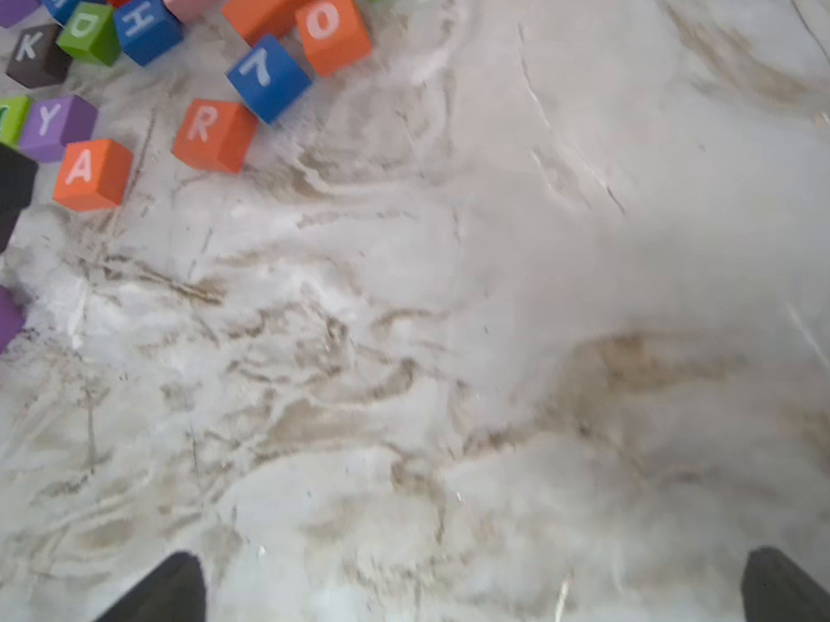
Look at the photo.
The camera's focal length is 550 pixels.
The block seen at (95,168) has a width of 32 millimetres.
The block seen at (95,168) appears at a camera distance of 274 millimetres.
